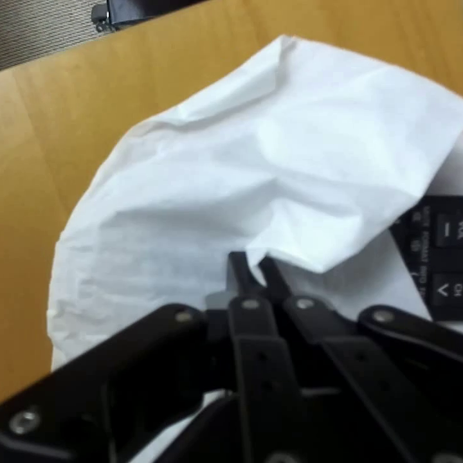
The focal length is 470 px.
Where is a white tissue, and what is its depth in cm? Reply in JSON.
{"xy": [279, 168], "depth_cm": 16.0}
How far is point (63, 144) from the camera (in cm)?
18.9
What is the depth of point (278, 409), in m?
0.08
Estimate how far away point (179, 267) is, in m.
0.17
